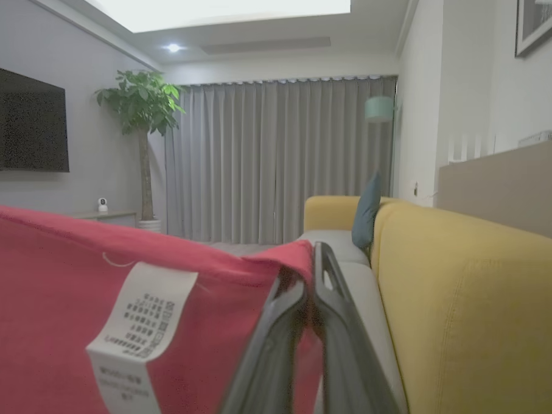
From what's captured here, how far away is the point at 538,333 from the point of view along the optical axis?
16.24 inches

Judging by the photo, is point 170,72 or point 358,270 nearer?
point 358,270

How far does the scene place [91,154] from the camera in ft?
10.287

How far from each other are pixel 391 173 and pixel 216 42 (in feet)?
8.420

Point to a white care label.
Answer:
(139,326)

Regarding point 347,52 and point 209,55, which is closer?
point 347,52

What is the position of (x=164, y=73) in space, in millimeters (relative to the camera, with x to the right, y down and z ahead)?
(-1476, -1770, 4254)

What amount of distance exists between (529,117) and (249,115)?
3.255 m

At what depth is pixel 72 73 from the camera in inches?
114.96

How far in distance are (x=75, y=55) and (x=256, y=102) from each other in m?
1.889

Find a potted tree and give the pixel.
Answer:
(144,138)

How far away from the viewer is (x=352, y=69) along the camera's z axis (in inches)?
144.29

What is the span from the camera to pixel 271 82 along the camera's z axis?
12.882 ft

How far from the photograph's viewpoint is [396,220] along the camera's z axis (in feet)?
3.898

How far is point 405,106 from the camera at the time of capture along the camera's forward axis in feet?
9.341

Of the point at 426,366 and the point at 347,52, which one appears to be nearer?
the point at 426,366

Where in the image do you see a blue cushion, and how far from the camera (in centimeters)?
(366,220), 180.5 centimeters

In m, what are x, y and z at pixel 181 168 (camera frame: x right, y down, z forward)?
(-1.288, -0.520, 4.298)

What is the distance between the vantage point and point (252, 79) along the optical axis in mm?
3965

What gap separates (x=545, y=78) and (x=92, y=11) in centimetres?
354.7
